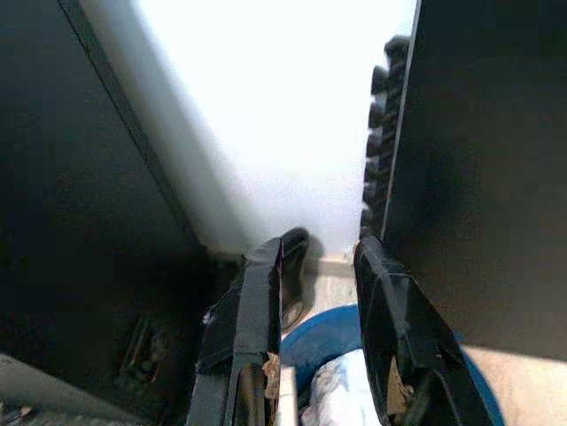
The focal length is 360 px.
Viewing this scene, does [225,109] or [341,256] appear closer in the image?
[225,109]

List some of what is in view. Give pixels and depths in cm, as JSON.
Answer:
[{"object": "paper", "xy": [341, 390], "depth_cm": 56.3}]

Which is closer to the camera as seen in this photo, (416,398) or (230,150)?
(416,398)

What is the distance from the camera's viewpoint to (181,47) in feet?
1.614

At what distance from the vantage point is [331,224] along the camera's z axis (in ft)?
2.478

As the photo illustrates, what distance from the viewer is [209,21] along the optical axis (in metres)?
0.452

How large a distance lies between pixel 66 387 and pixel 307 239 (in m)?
0.456

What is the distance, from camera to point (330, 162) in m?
0.608

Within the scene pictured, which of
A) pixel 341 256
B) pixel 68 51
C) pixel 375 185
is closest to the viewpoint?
pixel 68 51

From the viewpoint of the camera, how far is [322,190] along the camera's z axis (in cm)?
67.1

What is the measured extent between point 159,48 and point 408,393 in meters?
0.542

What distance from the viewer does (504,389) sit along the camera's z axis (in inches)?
26.09

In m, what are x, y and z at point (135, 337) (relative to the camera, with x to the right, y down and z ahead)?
(-0.217, 0.190, 0.529)

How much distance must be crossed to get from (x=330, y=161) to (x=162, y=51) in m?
0.304

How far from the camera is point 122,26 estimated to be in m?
0.481

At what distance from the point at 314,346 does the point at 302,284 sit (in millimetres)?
207

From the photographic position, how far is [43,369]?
1.208ft

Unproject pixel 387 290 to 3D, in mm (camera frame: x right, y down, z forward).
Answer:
(22, 17, 76)
